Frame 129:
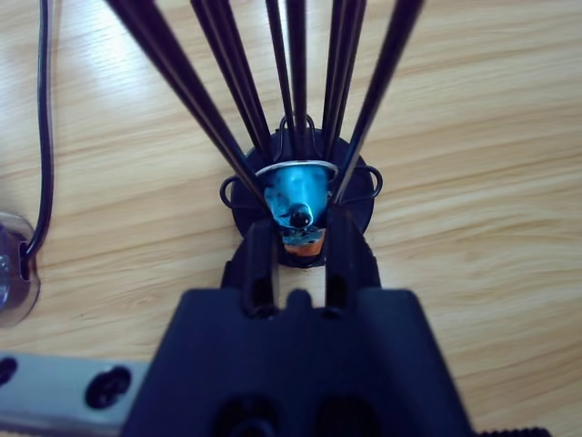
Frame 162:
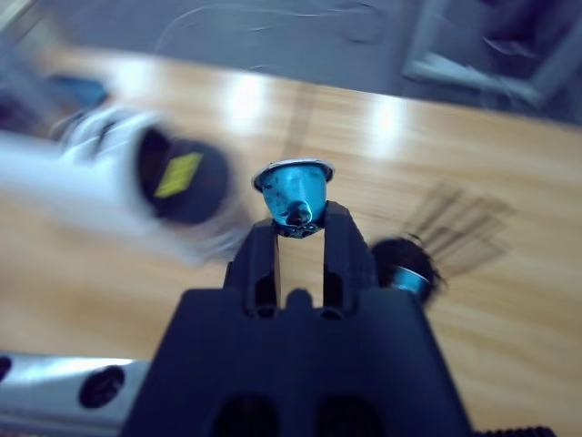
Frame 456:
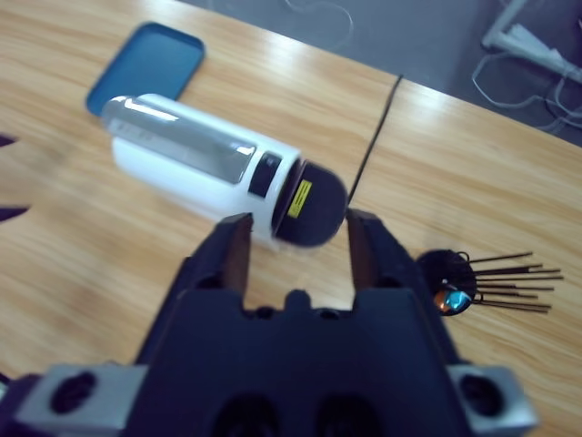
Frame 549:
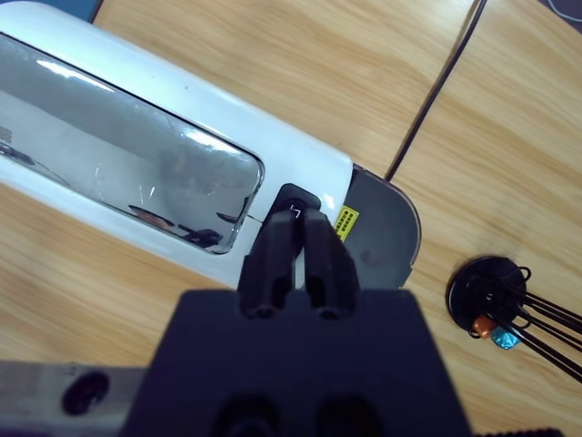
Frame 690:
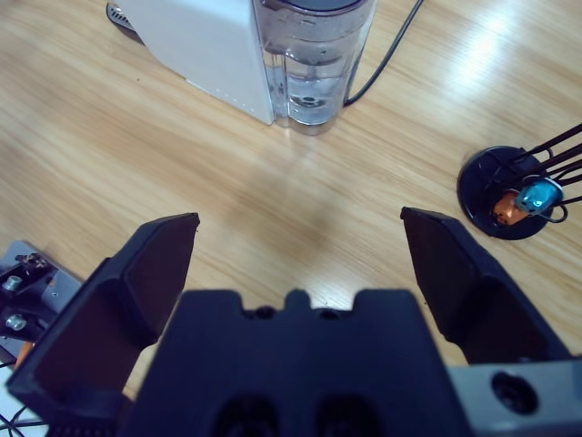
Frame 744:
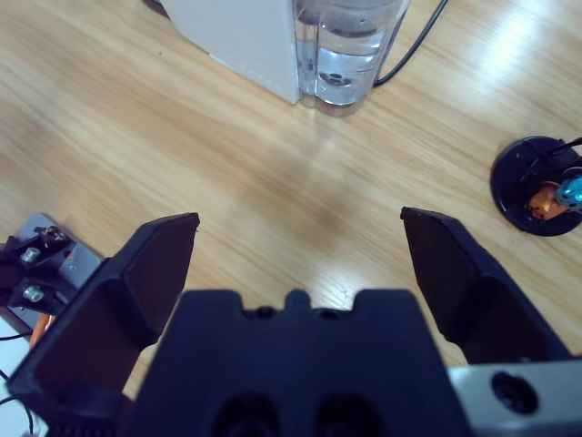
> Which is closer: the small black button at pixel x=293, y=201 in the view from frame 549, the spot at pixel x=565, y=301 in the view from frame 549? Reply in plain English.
Looks like the small black button at pixel x=293, y=201 in the view from frame 549.
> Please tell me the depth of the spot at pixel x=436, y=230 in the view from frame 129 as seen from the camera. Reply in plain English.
The camera is 21.2 centimetres from the spot at pixel x=436, y=230 in the view from frame 129.
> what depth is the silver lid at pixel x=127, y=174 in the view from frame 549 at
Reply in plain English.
Maybe 11.9 centimetres.
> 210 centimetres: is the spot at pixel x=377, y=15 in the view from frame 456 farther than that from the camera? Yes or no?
no
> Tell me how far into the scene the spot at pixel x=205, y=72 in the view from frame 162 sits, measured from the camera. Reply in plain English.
I'd estimate 56.3 centimetres.
